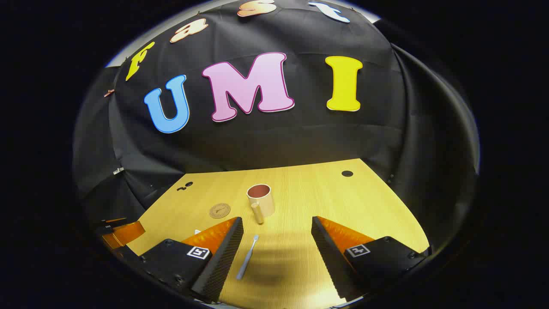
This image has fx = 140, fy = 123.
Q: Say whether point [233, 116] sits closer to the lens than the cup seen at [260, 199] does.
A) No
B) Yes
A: A
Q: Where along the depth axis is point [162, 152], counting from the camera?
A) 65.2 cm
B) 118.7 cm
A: A
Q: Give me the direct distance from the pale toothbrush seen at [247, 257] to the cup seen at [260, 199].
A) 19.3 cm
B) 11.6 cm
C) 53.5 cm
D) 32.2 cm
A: A
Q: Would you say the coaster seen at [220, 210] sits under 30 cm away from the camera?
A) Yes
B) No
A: B
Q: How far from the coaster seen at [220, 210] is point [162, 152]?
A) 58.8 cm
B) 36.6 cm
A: A
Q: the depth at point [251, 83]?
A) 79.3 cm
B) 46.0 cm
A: B
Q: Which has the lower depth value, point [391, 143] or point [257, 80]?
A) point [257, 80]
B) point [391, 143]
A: A
